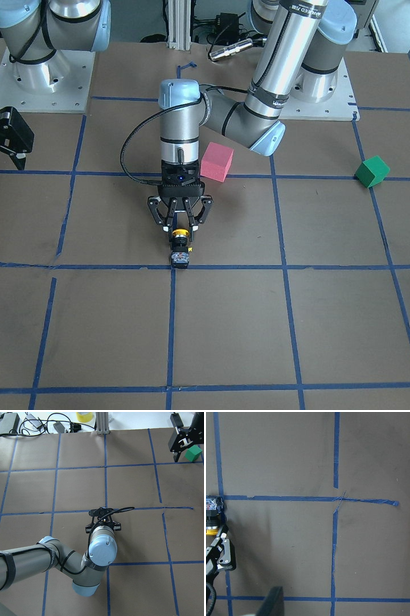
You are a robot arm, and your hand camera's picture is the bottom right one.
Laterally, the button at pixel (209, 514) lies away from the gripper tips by 26 centimeters to the left.
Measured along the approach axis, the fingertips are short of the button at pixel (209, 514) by 28 centimeters.
